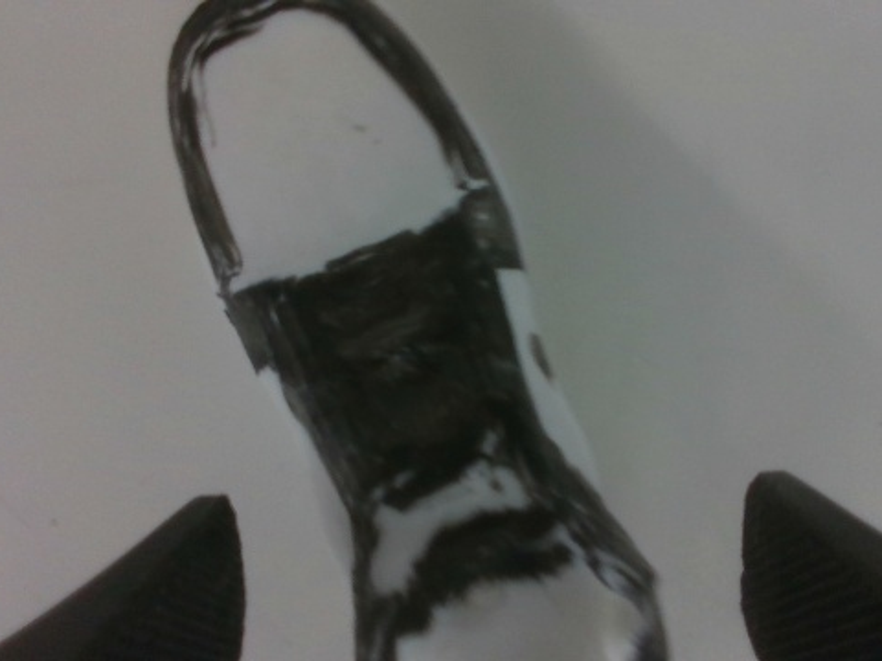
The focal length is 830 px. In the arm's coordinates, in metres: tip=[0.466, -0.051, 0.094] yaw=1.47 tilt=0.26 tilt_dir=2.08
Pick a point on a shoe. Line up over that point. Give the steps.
Shoe: at (493, 511)
Going straight down, the gripper lands at: (503, 547)
Error right in the picture ≈ -0.001 m
Error up in the picture ≈ 0.006 m
Picture right, in the arm's axes = (cos(yaw), sin(yaw)) = (cos(1.47), sin(1.47)) = (0.101, 0.995)
Picture up, in the arm's axes = (-sin(yaw), cos(yaw)) = (-0.995, 0.101)
Move = error right × picture right + error up × picture up = -0.001 × (0.101, 0.995) + 0.006 × (-0.995, 0.101) = (-0.006, 0.000) m
New position = tip + move = (0.466, -0.051) + (-0.006, 0.000) = (0.460, -0.051) m
Distance to move = √((-0.006)² + 0.000²) = 0.006 m
Lined up before moving (within 0.02 m)? 0.006 < 0.02, so yes
